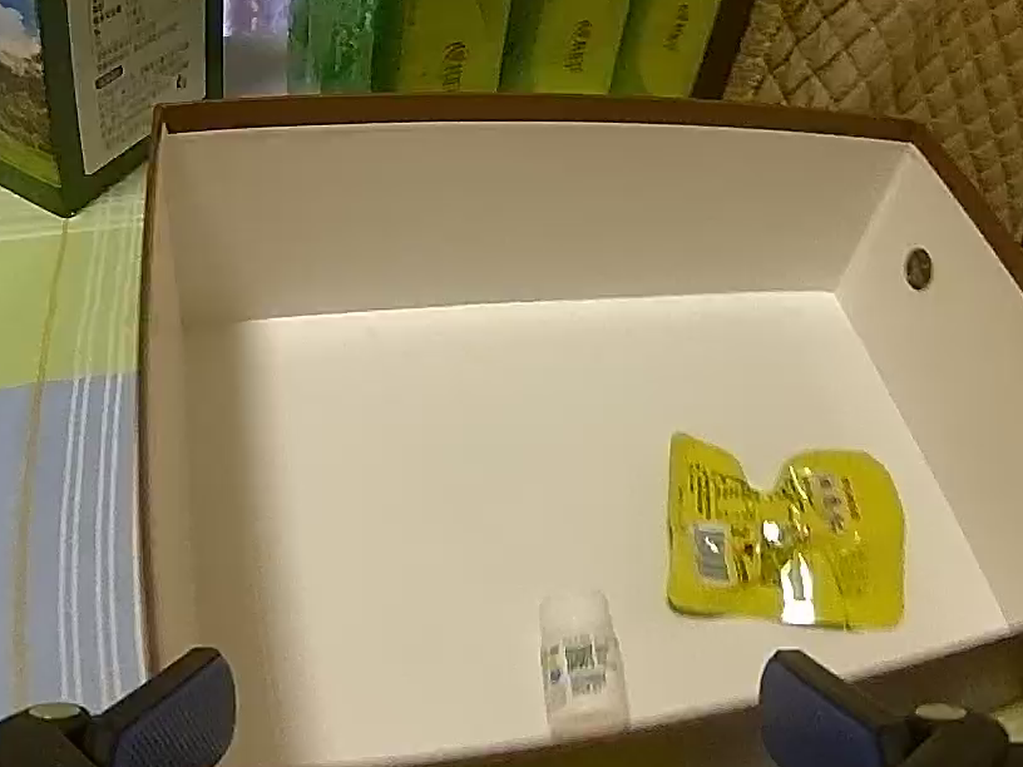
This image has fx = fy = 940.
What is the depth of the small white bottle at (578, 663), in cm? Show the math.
Physical size ≈ 2.8 cm
Opposite edges: (540, 669), (621, 658)
Size in the image = sqrt((621 - 540)^2 + (669 - 658)^2) = 82 px
Depth = focal length * physical size / size in the image = 940 * 2.8 / 82 = 32.1 cm
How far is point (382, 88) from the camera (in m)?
0.420
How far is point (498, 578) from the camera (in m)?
0.346
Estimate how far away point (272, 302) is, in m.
0.394
